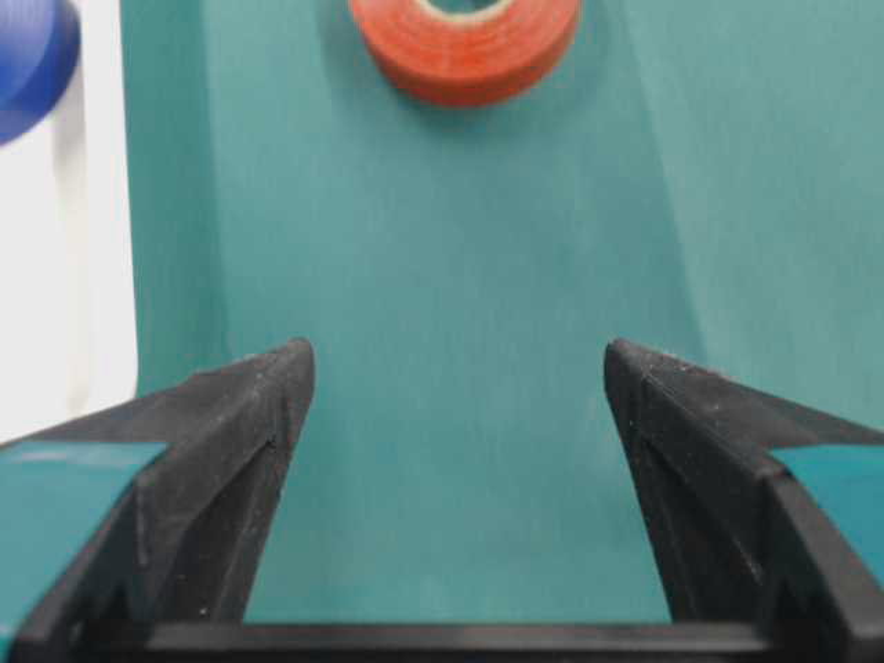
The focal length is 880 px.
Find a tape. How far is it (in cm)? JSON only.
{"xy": [467, 49], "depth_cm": 26.7}
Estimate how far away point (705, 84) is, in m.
0.276
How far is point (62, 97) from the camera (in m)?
0.295
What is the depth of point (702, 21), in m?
0.281
